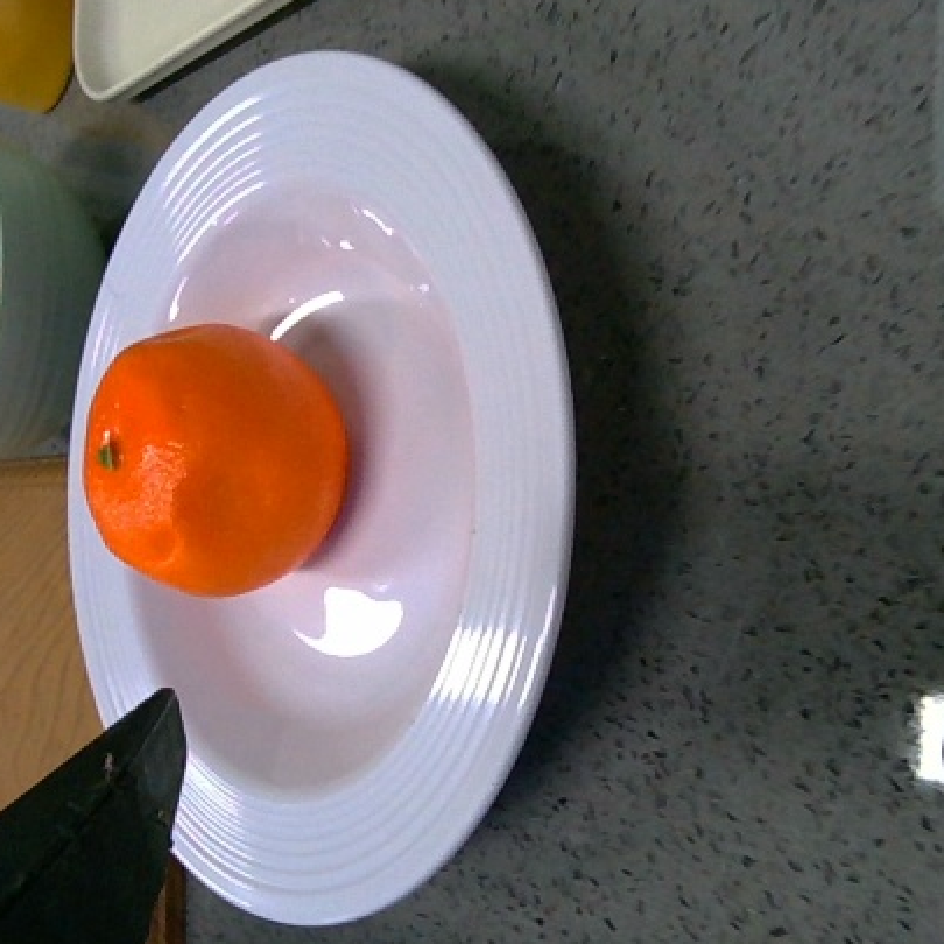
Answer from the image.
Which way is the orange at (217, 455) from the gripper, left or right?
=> left
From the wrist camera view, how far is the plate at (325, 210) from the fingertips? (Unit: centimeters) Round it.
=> ~18 cm
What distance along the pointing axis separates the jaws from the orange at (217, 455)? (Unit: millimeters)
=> ~128 mm
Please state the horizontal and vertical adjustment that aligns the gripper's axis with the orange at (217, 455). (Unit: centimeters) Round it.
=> 7 cm to the left and 3 cm down
